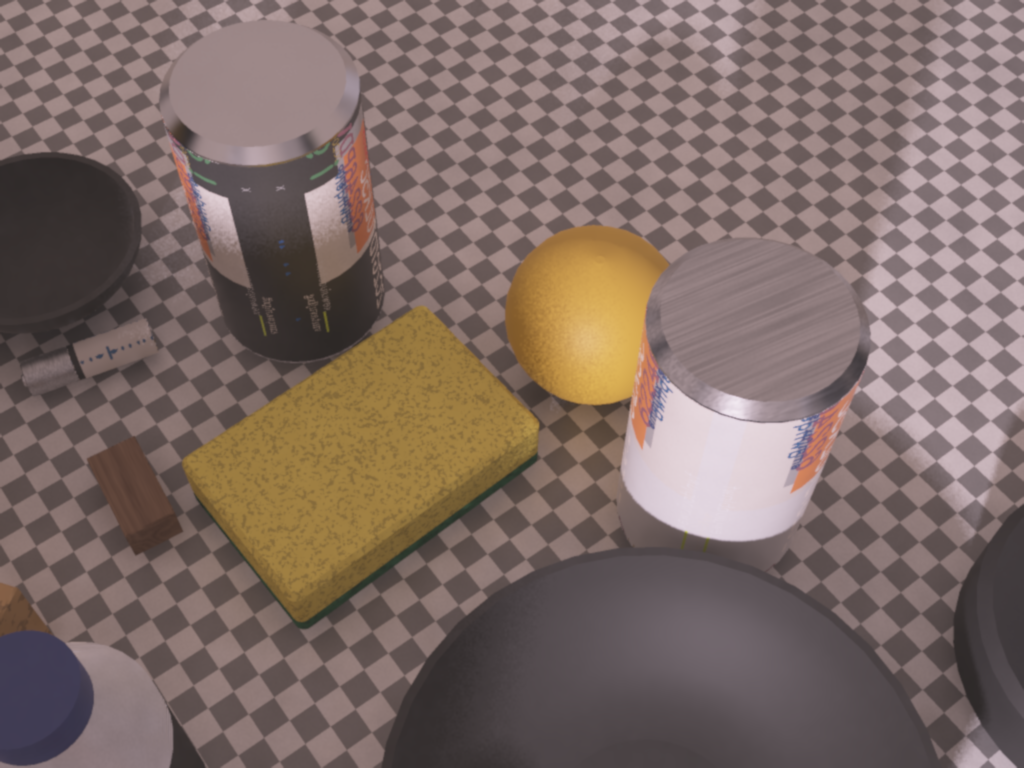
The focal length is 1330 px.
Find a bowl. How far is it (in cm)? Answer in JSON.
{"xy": [62, 239], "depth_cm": 55.0}
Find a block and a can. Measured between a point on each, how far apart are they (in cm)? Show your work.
Block: at (135, 495), depth ≈ 47.2 cm
Can: at (738, 398), depth ≈ 37.2 cm
Offset in the image plane ≈ 20.1 cm
Depth offset = 47.2 - 37.2 = 10.0 cm
Distance = sqrt(offset in the image plane^2 + depth offset^2) = sqrt(20.1^2 + 10.0^2) = 22.5 cm
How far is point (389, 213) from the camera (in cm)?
56.4
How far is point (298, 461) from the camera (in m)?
0.468
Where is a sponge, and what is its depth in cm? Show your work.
Position in the image: (362, 463)
Edges: (236, 550), (485, 368)
Size in the image = sqrt((485 - 236)^2 + (550 - 368)^2) = 308 px
Actual size ≈ 11.0 cm
Depth = focal length * actual size / size in the image = 1330 * 11.0 / 308 = 47.5 cm
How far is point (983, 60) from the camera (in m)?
0.616
